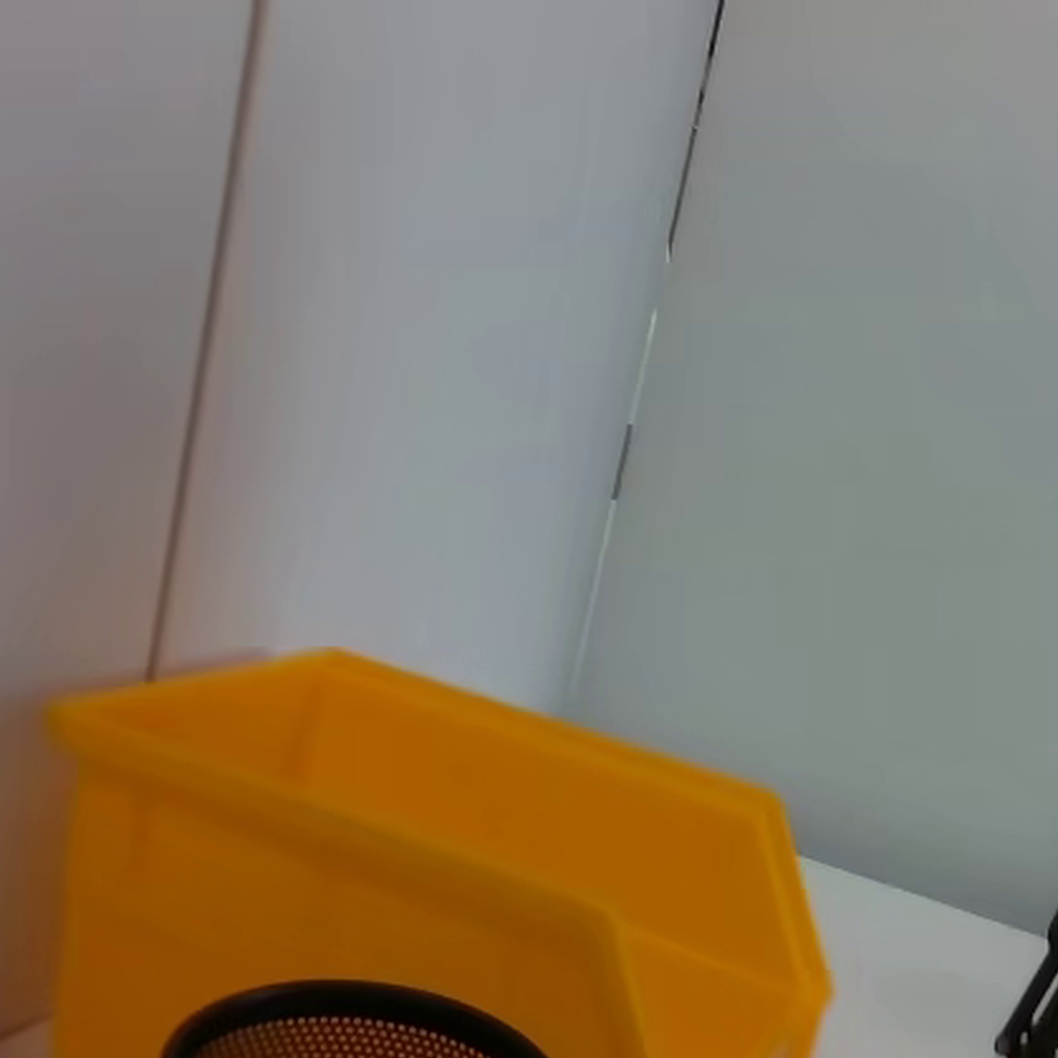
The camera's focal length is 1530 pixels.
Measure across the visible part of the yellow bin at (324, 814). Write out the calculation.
Actual size: about 23.6 cm
Opposite edges: (71, 838), (816, 1024)
Apparent size = sqrt((816 - 71)^2 + (1024 - 838)^2) = 768 px
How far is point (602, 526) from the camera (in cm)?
87.9
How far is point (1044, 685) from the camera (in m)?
0.821
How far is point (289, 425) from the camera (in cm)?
54.8
